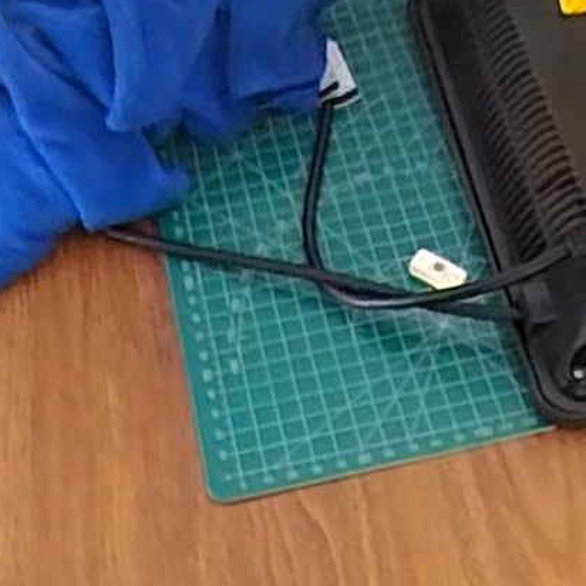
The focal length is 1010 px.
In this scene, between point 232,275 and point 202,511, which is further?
point 232,275

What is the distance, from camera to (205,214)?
0.481 metres

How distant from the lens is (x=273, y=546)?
0.391m

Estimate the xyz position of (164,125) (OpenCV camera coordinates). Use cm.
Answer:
(-6.0, -7.8, 48.5)

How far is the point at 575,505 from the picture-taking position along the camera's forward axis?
39.0 cm

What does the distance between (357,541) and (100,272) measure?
0.175 m

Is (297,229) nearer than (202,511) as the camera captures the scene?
No

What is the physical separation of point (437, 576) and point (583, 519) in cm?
6.3

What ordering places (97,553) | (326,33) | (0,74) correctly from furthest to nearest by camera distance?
(326,33)
(0,74)
(97,553)

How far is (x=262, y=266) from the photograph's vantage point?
462 millimetres

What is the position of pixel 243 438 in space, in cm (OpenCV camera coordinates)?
(-2.0, 6.0, 41.3)

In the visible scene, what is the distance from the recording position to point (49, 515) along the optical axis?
16.05 inches

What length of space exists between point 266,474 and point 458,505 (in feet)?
0.256

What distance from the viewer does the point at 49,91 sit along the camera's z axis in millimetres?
453

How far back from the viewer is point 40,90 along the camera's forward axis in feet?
1.487

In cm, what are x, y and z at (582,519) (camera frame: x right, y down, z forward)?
(11.3, 8.9, 38.6)

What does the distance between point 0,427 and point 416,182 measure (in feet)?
0.727

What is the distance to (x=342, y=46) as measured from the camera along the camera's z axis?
531 millimetres

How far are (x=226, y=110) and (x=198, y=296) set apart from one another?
100 millimetres

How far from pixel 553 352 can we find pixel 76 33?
244 millimetres

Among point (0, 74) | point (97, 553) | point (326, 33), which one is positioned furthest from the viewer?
point (326, 33)

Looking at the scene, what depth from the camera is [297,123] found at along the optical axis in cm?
51.0

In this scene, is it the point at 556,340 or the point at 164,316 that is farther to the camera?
the point at 164,316
